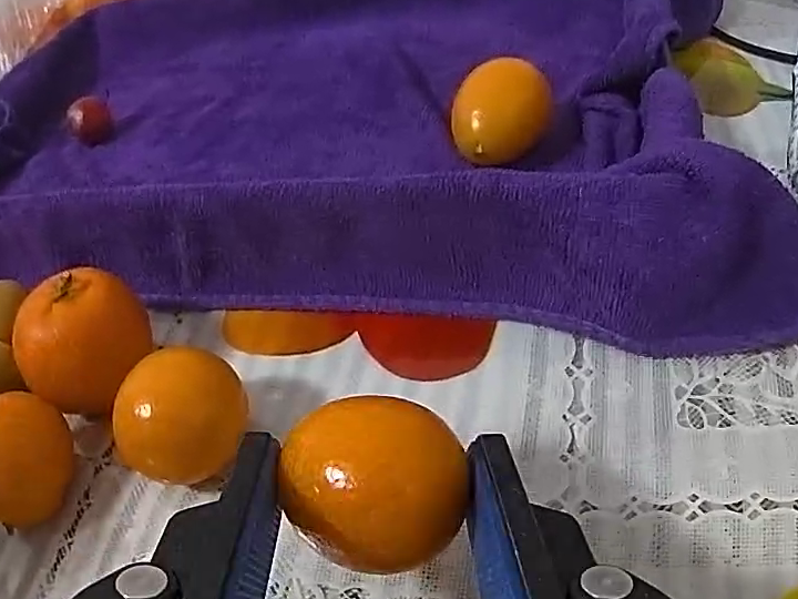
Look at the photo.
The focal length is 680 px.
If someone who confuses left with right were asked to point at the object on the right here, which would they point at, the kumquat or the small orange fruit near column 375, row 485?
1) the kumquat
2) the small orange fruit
2
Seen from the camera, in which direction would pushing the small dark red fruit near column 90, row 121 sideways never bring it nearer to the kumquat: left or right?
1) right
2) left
2
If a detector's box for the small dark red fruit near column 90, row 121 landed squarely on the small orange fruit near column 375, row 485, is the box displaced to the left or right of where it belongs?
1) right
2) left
1
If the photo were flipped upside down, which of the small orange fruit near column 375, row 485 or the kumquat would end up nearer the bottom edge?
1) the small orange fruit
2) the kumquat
2
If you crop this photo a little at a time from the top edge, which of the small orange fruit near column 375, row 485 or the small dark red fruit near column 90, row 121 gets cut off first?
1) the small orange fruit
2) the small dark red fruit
2
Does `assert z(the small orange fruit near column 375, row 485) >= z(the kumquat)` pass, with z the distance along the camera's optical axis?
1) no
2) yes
1
